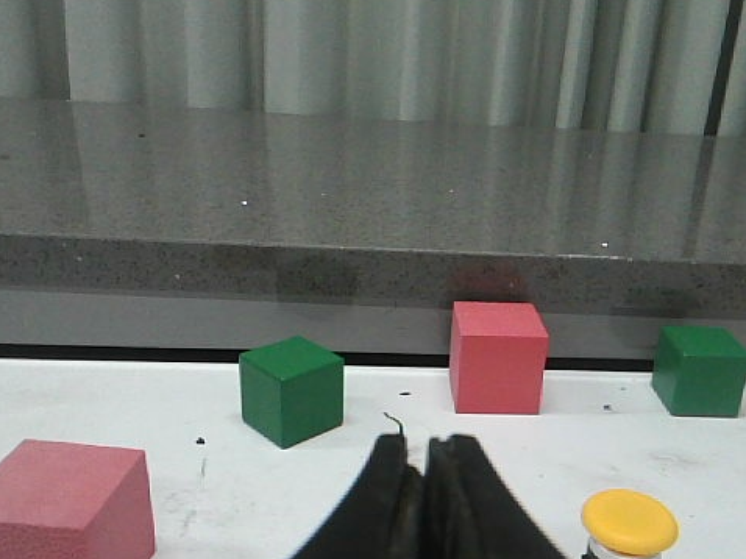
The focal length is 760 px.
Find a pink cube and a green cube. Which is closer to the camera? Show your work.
Pink cube: pixel (50, 537), depth: about 31.3 cm
Green cube: pixel (289, 378), depth: about 46.3 cm
Compare the depths: 31.3 < 46.3
Closer: pink cube
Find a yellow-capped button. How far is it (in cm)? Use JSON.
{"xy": [629, 522], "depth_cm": 30.9}
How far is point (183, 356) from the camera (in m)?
0.590
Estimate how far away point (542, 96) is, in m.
1.179
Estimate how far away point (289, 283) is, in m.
0.566
